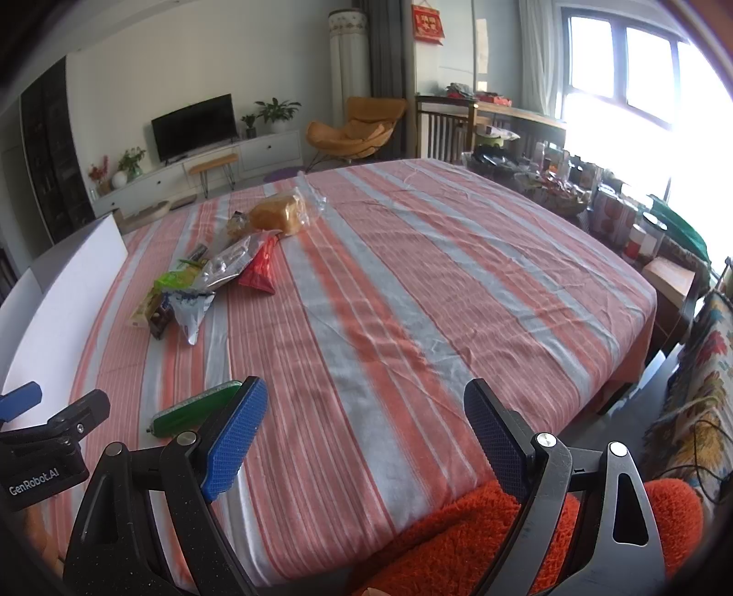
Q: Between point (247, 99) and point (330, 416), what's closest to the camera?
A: Point (330, 416)
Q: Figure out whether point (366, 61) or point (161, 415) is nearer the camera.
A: Point (161, 415)
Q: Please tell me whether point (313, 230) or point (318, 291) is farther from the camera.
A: Point (313, 230)
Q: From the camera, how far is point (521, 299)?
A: 28.3 centimetres
